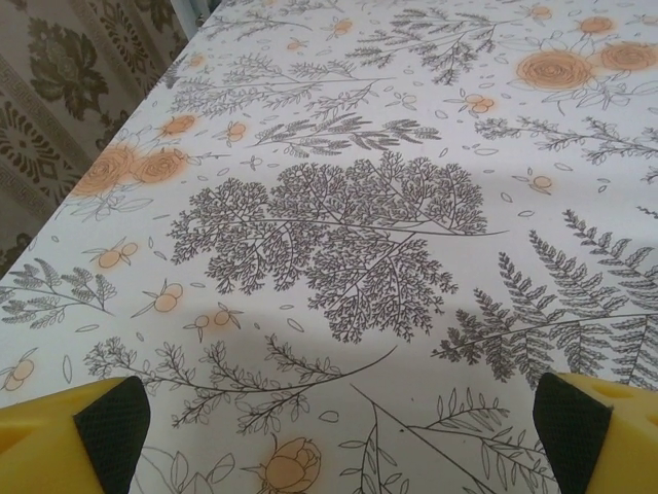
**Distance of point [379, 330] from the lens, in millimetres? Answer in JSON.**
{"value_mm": 156}

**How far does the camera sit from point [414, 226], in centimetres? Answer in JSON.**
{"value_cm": 18.3}

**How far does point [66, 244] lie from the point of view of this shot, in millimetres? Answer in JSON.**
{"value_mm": 215}

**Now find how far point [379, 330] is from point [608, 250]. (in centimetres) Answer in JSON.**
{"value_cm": 9.8}

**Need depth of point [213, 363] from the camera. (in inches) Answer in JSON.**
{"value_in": 6.3}

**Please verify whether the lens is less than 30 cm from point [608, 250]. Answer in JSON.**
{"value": true}

